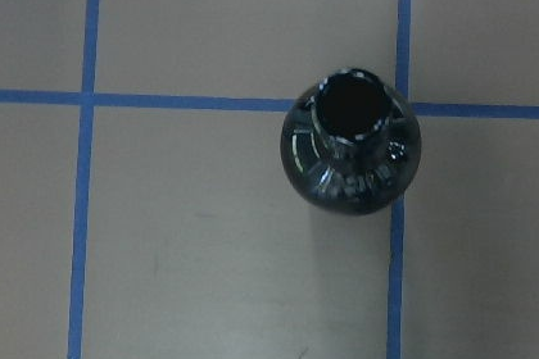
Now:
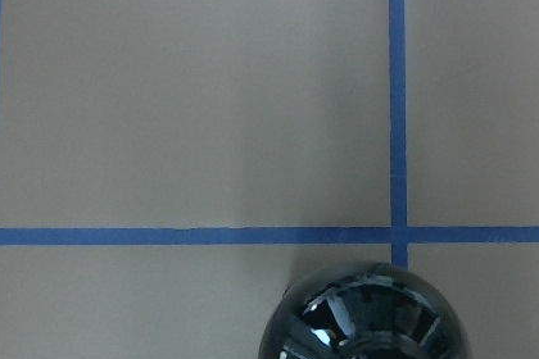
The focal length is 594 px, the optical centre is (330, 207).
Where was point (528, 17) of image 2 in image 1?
out of view
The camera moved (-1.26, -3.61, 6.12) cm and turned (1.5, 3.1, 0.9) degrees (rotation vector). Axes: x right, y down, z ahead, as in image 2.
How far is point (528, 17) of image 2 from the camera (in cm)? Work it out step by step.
Same point in image 1: out of view, so can't triangulate
Depth by eye: about 37.0 cm
